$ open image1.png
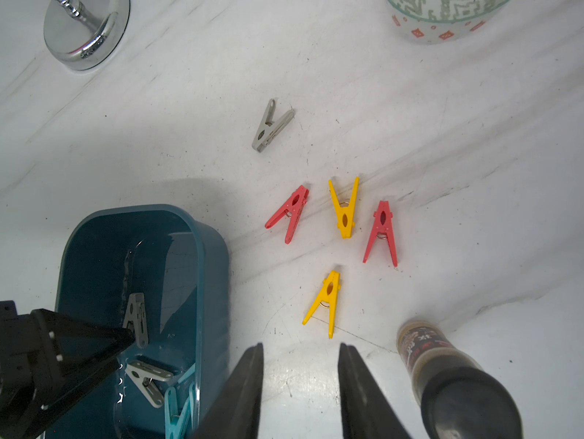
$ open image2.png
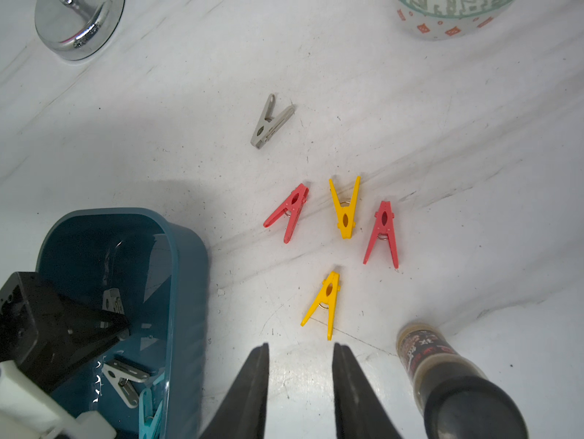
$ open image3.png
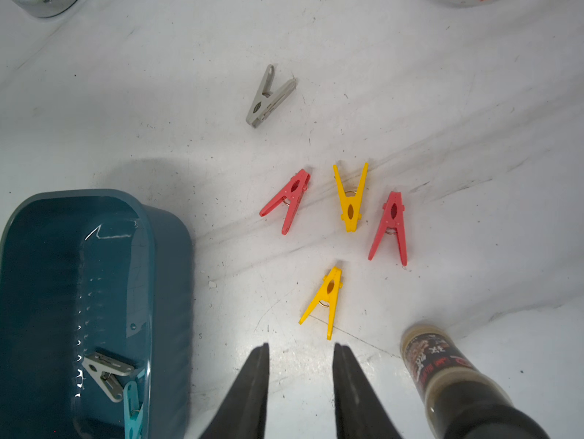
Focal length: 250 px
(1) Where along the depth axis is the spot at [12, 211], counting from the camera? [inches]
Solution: 12.6
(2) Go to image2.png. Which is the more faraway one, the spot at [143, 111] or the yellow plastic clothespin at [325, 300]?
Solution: spot at [143, 111]
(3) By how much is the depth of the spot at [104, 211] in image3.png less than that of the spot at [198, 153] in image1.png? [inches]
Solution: 2.0
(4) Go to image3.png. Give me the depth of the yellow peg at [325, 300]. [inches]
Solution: 8.0
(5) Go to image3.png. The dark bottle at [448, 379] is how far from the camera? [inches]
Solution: 4.8
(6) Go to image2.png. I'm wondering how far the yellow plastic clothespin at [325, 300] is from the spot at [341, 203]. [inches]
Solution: 3.4
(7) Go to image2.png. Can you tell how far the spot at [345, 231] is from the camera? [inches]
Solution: 8.8
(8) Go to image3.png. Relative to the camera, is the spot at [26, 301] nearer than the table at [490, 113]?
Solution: No.
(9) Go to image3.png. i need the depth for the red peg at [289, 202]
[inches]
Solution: 9.0
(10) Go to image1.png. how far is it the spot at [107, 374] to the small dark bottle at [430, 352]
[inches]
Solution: 11.0
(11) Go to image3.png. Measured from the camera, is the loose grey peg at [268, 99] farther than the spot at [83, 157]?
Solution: No.
